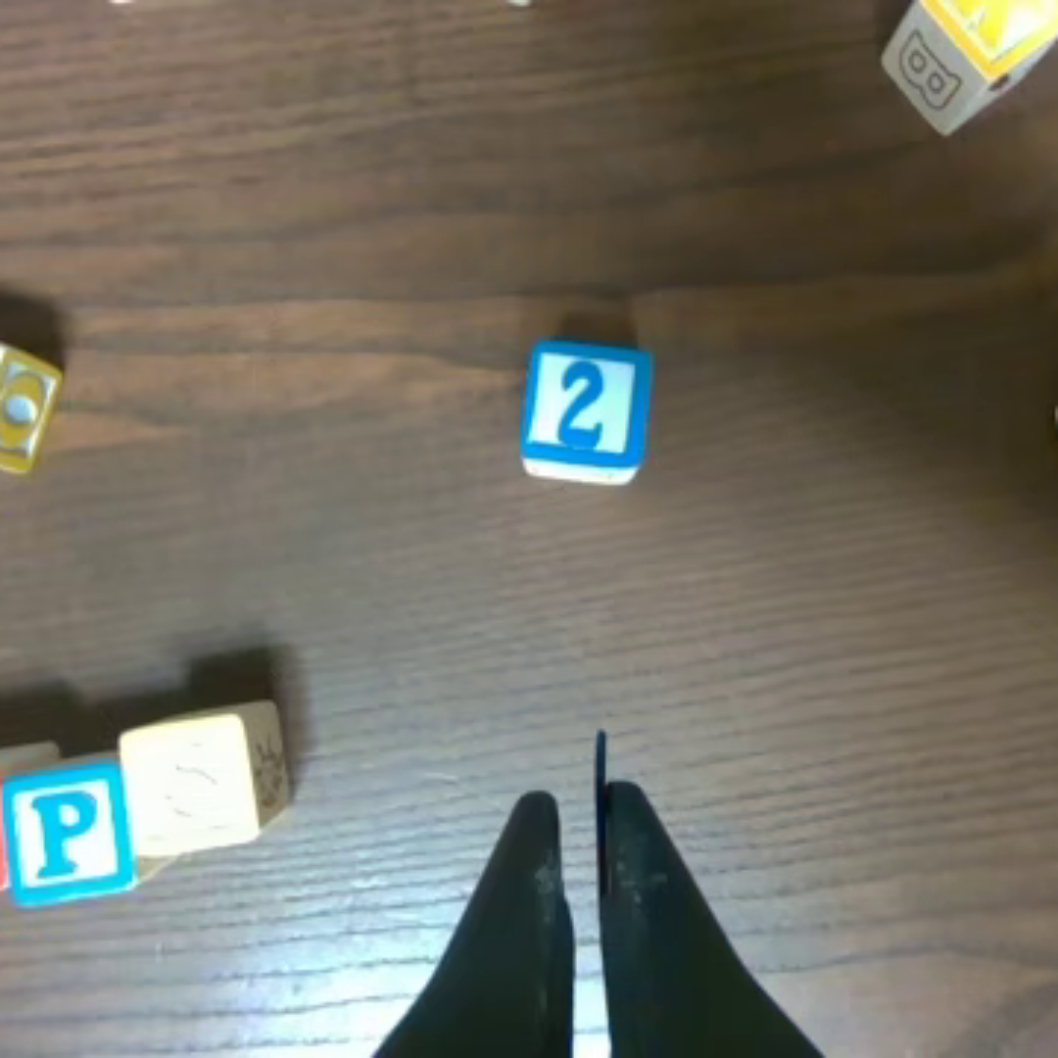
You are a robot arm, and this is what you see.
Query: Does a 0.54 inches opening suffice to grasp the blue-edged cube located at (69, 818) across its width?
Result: no
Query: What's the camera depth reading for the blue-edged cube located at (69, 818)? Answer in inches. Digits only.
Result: 8.7
